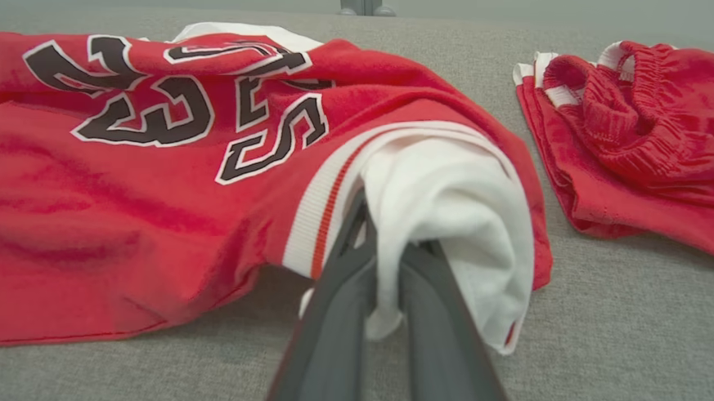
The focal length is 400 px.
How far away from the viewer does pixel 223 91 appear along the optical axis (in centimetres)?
19.8

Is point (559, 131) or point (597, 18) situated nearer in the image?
point (559, 131)

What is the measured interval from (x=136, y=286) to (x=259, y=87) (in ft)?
0.339

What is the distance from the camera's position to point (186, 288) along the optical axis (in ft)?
0.496

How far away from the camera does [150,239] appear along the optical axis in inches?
6.53

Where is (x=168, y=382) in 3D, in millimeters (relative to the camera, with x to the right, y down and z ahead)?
(-71, 68, 158)

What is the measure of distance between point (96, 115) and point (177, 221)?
0.083m

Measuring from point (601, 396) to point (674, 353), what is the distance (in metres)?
0.038

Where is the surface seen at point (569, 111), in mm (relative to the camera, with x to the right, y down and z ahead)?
(122, -51, 222)

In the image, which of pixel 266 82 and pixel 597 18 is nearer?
pixel 266 82

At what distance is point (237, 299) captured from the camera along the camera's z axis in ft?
0.580

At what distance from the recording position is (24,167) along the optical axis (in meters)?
0.184

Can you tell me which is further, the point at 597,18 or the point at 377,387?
the point at 597,18

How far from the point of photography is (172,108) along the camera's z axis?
20.2 cm

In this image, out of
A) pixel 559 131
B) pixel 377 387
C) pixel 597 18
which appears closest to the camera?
pixel 377 387

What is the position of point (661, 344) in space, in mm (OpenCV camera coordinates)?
(121, 57, 158)

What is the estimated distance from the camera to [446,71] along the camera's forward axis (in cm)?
27.5

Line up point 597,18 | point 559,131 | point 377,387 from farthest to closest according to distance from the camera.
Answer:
point 597,18 > point 559,131 > point 377,387

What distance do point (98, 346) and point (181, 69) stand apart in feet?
0.405

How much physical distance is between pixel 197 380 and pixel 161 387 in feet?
0.044

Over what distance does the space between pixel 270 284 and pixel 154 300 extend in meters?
0.045

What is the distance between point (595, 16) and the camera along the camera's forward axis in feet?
1.803

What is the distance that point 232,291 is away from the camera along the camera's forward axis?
16.0 centimetres
